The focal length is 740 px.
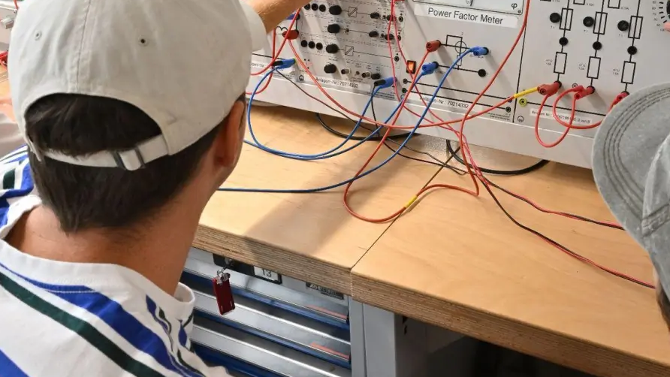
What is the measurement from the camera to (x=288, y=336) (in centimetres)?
126

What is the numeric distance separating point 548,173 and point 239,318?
22.7 inches

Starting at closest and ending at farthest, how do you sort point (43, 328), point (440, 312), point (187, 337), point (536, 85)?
1. point (43, 328)
2. point (187, 337)
3. point (440, 312)
4. point (536, 85)

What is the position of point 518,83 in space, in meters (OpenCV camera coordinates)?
(0.29, -0.16, 1.13)

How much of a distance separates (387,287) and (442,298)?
0.08m

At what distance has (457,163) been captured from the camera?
4.03 feet

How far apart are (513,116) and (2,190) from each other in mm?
728

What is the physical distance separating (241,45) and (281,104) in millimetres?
661

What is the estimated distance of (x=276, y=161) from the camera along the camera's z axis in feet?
4.18

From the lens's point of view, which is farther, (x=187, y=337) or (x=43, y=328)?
(x=187, y=337)

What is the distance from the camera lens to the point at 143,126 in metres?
0.66

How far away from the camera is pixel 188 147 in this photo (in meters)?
0.71

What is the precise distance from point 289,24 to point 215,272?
446mm

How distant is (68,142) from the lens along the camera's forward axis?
662mm

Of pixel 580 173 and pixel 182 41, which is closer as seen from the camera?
pixel 182 41

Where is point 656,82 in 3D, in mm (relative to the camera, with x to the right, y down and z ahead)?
(462, -151, 1032)

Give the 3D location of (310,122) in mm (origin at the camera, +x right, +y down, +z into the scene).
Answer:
(-45, -124, 1397)

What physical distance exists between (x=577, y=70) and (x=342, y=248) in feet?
1.44

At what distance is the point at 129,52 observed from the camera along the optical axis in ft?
2.10

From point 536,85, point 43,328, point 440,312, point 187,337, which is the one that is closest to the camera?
point 43,328

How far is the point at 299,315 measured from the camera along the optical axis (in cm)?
124

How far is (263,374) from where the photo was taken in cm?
137
